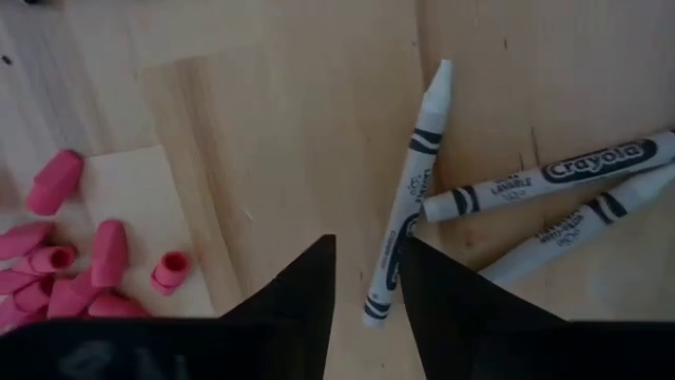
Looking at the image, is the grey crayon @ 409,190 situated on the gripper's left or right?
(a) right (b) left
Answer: (a)
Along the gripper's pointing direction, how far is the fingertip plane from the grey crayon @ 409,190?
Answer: 0.007m
